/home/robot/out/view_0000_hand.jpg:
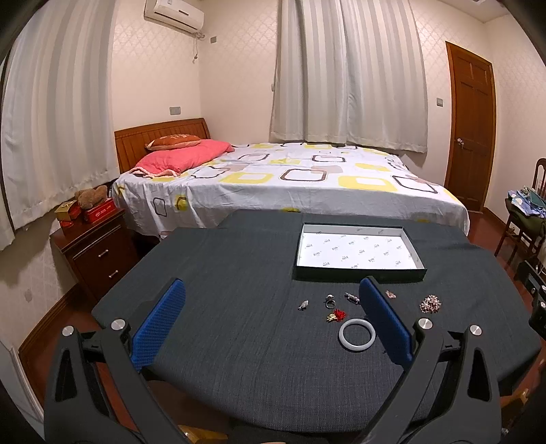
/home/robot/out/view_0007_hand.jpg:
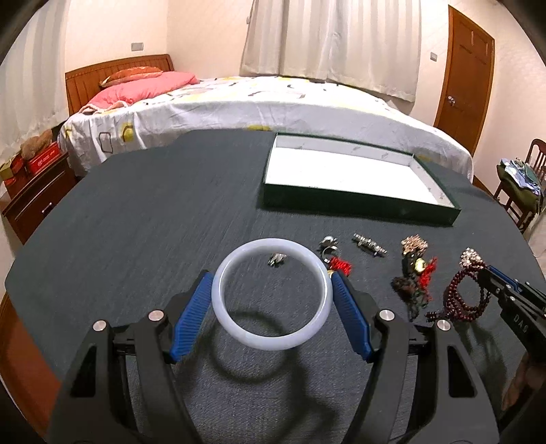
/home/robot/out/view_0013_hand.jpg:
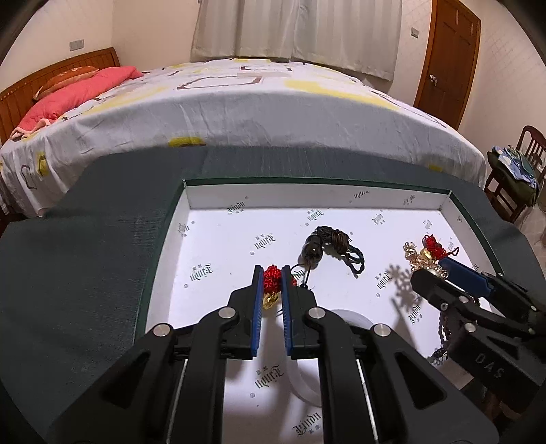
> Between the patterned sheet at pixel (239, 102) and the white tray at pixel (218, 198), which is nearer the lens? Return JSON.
{"answer": "white tray"}
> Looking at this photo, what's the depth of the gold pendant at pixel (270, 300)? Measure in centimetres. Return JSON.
{"answer_cm": 12.7}
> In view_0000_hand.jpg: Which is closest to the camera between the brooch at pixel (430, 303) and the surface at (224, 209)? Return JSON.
{"answer": "brooch at pixel (430, 303)"}
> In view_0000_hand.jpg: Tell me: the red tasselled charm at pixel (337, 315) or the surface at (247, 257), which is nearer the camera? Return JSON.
{"answer": "red tasselled charm at pixel (337, 315)"}
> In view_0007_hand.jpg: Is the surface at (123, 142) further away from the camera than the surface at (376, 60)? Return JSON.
{"answer": false}
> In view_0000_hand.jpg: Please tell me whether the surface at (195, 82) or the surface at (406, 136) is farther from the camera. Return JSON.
{"answer": "surface at (195, 82)"}
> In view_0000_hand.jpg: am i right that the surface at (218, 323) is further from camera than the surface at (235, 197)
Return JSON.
{"answer": false}
